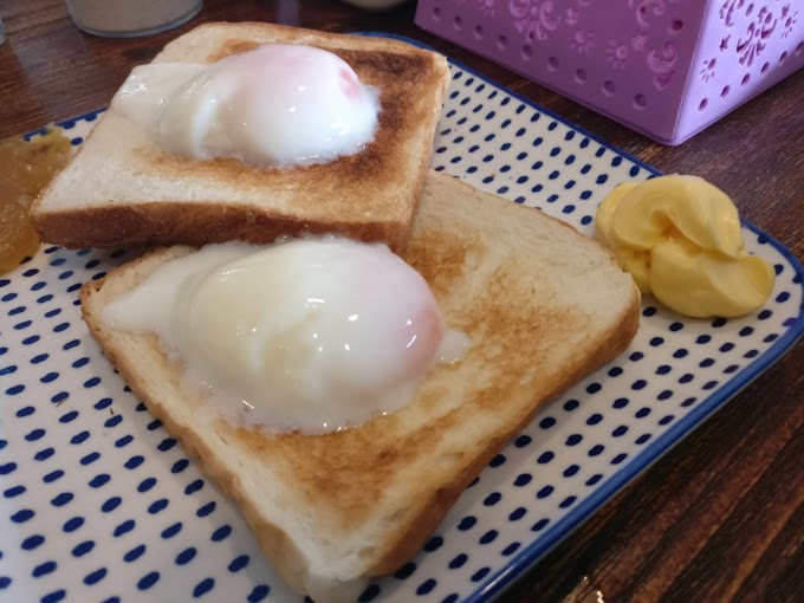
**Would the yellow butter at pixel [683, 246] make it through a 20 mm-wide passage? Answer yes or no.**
No

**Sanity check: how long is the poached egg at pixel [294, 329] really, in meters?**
0.089 m

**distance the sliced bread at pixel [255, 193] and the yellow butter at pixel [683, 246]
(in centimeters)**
12.0 cm

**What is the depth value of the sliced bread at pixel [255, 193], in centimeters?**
31.3 cm

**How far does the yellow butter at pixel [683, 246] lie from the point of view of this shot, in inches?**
11.5 in

